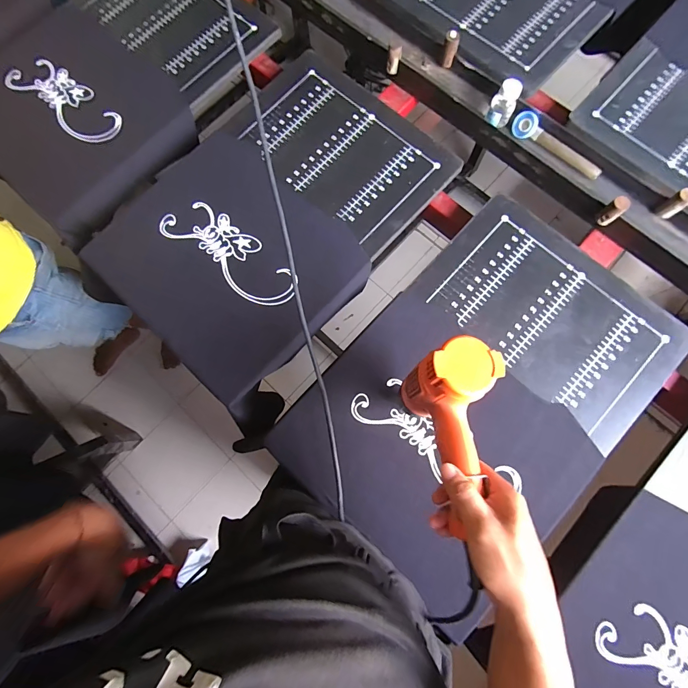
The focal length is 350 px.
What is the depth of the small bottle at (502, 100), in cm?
61.8
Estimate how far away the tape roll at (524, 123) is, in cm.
62.9
